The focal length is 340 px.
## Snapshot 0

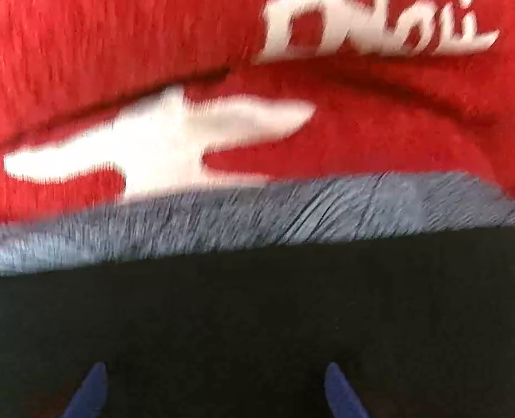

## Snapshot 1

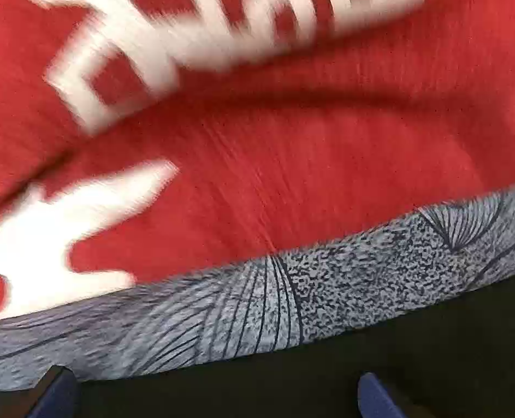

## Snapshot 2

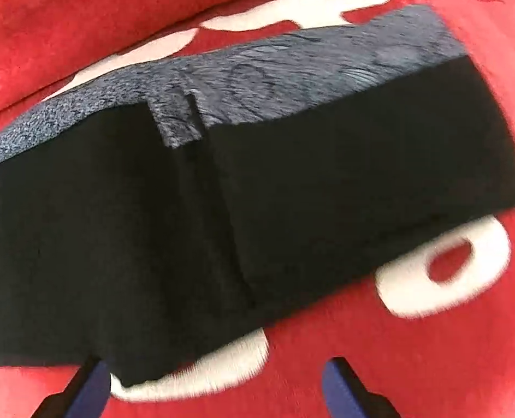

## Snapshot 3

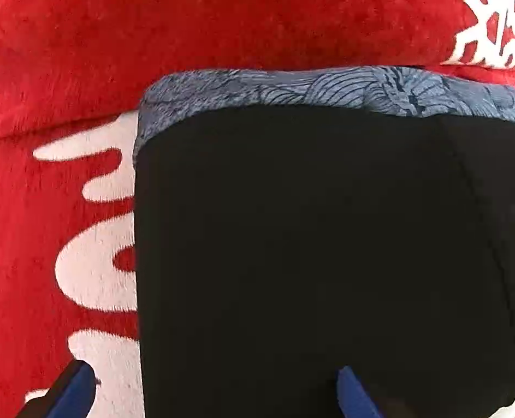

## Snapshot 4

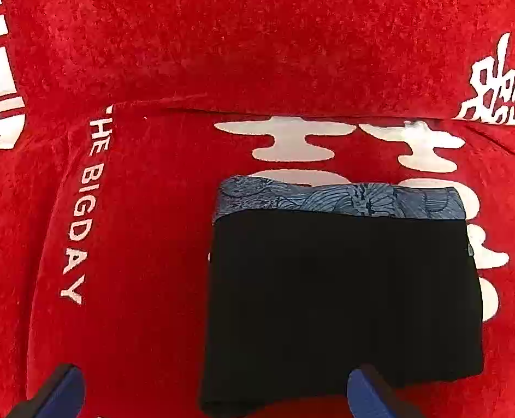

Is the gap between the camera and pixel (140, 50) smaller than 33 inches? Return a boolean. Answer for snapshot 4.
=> True
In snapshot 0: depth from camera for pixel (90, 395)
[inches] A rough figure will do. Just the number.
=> 3
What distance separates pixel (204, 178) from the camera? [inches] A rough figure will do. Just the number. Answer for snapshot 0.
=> 7
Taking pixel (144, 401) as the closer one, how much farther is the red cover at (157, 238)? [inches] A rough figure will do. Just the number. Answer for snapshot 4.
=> 3
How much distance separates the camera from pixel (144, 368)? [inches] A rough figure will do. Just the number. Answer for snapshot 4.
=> 12
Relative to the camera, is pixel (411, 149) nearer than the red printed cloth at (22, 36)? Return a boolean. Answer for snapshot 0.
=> False
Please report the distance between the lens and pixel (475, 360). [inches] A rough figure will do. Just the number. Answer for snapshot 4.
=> 10
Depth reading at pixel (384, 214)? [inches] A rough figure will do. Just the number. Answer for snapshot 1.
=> 6
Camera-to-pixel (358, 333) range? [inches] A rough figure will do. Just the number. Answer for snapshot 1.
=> 5
